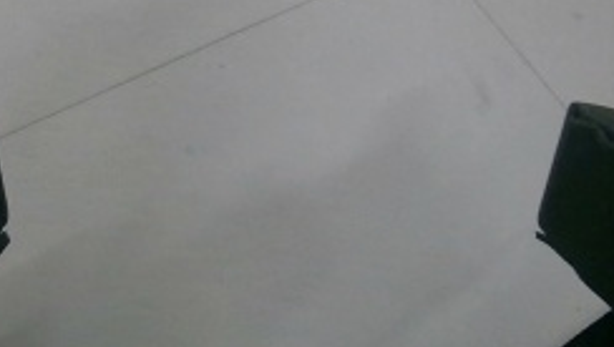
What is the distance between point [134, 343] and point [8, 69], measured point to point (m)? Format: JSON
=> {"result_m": 0.076}
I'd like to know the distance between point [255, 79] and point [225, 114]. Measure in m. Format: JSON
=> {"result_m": 0.013}
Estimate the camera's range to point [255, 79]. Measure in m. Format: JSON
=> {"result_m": 0.144}
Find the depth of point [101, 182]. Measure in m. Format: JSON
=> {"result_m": 0.126}
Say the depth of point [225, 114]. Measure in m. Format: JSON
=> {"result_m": 0.139}
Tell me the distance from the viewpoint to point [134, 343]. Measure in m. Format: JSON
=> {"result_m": 0.115}
